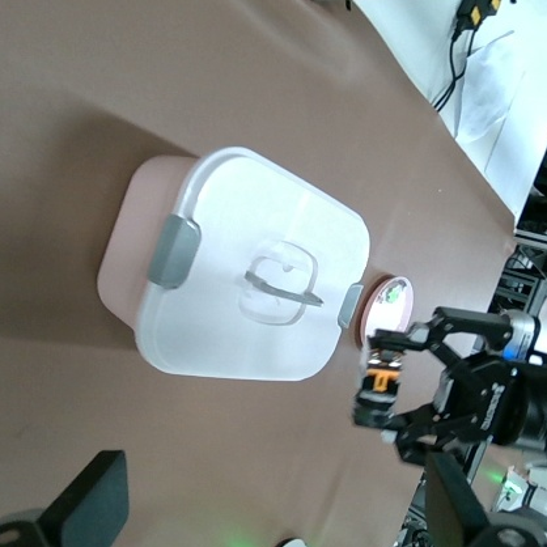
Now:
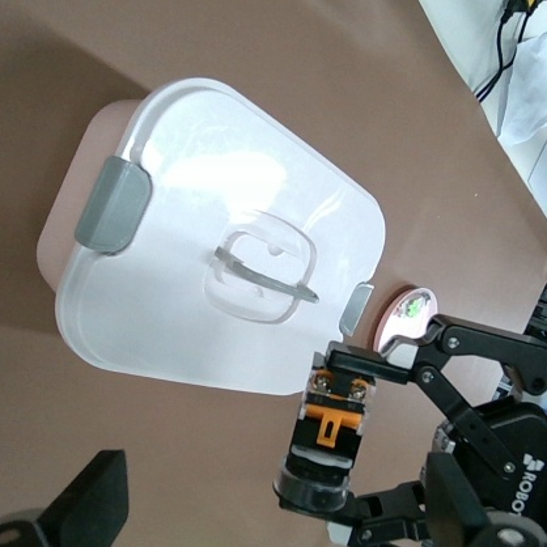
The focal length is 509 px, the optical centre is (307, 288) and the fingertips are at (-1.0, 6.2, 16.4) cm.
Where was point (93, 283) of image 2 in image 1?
[163, 310]
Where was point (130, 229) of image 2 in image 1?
[186, 267]
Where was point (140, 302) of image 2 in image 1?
[195, 321]
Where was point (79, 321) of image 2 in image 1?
[154, 340]
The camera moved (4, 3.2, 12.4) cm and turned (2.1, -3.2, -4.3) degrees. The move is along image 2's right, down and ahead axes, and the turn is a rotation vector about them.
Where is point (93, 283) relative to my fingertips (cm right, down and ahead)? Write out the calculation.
Match in image 1: (163, 310)
Lens distortion: small
With the camera's turn undone = (163, 310) rotated by (-2.1, 3.2, 4.3) degrees = (191, 319)
Shift in x = 191 - 93 = 98 px
Pixels from centre = 191 - 307 = -116 px
Depth = (focal length * move right - pixels from centre * move ahead) / shift = (509 * 4 - (-116) * 12.4) / 98 = (2036 - (-1438.4)) / 98 = 3474.4 / 98 = 35.5 cm
Right of the camera = (x - centre x) * depth / focal length = (93 - 307) * 35.5 / 509 = -14.9 cm
Down from the camera = (y - centre y) * depth / focal length = (283 - 288) * 35.5 / 509 = -0.3 cm
From the fingertips = (right, down, depth) - fingertips = (-14.9, -0.3, 35.5) - (-1.0, 6.2, 16.4) = (-13.9, -6.5, 19.1) cm
If I closed now, would that point be between the fingertips? no
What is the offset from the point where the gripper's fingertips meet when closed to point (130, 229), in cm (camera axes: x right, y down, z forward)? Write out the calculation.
Match in image 1: (186, 267)
Lens distortion: small
With the camera's turn undone = (186, 267) rotated by (-2.1, 3.2, 4.3) degrees = (217, 278)
Shift in x = 217 - 130 = 87 px
Pixels from centre = 217 - 307 = -90 px
Depth = (focal length * move right - pixels from centre * move ahead) / shift = (509 * 4 - (-90) * 12.4) / 87 = (2036 - (-1116)) / 87 = 3152 / 87 = 36.2 cm
Right of the camera = (x - centre x) * depth / focal length = (130 - 307) * 36.2 / 509 = -12.6 cm
Down from the camera = (y - centre y) * depth / focal length = (229 - 288) * 36.2 / 509 = -4.2 cm
From the fingertips = (right, down, depth) - fingertips = (-12.6, -4.2, 36.2) - (-1.0, 6.2, 16.4) = (-11.6, -10.4, 19.8) cm
If I closed now, would that point be between the fingertips? no
